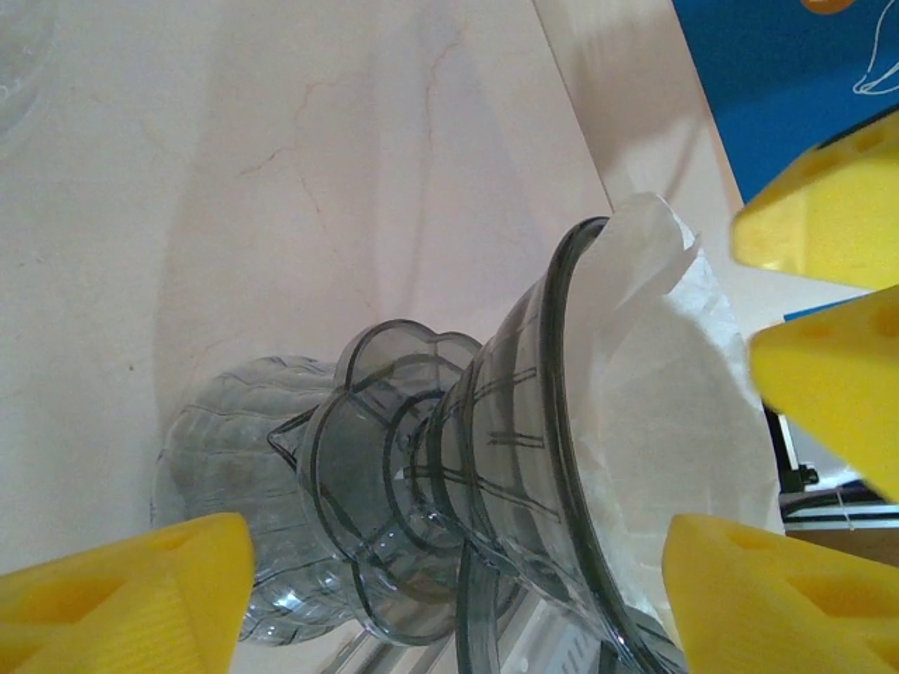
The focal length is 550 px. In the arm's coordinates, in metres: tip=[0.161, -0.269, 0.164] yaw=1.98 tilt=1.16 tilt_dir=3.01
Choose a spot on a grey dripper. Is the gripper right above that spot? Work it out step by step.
Grey dripper: pixel (513, 421)
Where the gripper would land: (112, 573)
Offset right in the picture ≈ 0.007 m
Offset up in the picture ≈ 0.021 m
Picture right, in the arm's axes = (cos(yaw), sin(yaw)) = (cos(1.98), sin(1.98)) = (-0.398, 0.917)
Picture up, in the arm's axes = (-sin(yaw), cos(yaw)) = (-0.917, -0.398)
Move = offset right * picture right + offset up * picture up = 0.007 * (-0.398, 0.917) + 0.021 * (-0.917, -0.398) = (-0.022, -0.002) m
Target = tip + move = (0.161, -0.269) + (-0.022, -0.002) = (0.139, -0.271) m
Length of the move = sqrt((-0.022)^2 + (-0.002)^2) = 0.022 m
Lined up (within 0.02 m)? 0.022 >= 0.02, so no
